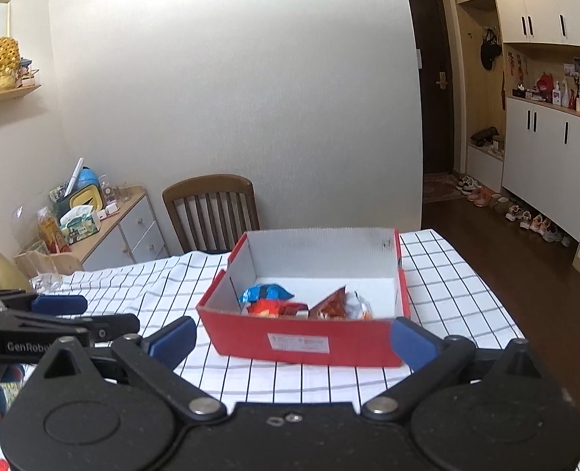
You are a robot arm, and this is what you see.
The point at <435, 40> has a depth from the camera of 2.2m.
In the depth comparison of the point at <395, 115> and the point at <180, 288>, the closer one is the point at <180, 288>.
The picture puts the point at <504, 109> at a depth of 1.8m.
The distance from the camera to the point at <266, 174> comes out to 1.3m.
